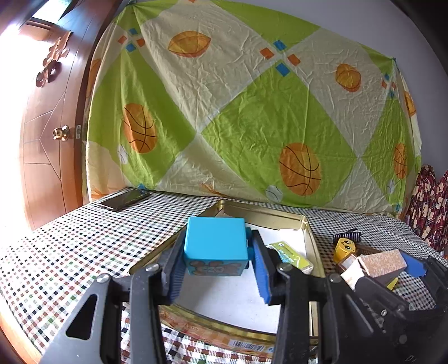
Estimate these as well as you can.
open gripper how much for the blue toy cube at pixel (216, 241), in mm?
Close to 38 mm.

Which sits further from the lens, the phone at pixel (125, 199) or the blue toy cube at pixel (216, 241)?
Probably the phone.

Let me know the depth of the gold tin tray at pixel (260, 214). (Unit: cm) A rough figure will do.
The depth is 36 cm.

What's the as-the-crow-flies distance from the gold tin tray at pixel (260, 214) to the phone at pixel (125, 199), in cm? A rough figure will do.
Straight line: 36 cm.

